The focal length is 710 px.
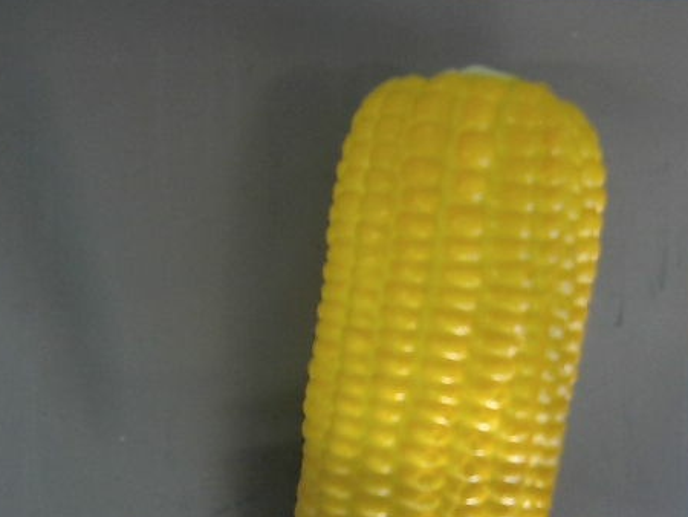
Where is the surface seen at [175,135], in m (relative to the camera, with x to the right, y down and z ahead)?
(-0.037, -0.027, 0.156)

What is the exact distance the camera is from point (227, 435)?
0.522 feet

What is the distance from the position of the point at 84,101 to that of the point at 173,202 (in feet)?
0.095

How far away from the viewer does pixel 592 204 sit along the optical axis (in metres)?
0.126

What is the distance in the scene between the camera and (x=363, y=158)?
13.0cm

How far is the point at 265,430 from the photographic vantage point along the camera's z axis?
16.0cm

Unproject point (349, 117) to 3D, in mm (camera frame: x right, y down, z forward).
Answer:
(1, -32, 161)

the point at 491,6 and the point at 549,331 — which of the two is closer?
the point at 549,331

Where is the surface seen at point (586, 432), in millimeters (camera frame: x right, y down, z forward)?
(58, 41, 170)

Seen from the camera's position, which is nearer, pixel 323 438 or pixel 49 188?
pixel 323 438

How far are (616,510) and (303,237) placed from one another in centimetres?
10.0

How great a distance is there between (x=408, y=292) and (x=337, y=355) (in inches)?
0.74

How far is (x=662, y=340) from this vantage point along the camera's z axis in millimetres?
172

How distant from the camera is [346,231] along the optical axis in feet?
0.428

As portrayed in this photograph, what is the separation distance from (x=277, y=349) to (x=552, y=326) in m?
0.064

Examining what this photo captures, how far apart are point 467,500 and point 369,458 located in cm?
1.8

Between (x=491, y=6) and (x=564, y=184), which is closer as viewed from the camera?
(x=564, y=184)

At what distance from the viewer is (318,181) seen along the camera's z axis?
16.0 cm

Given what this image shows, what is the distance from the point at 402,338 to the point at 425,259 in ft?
0.046

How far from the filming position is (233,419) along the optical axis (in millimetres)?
159

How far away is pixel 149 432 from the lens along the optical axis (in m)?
0.157
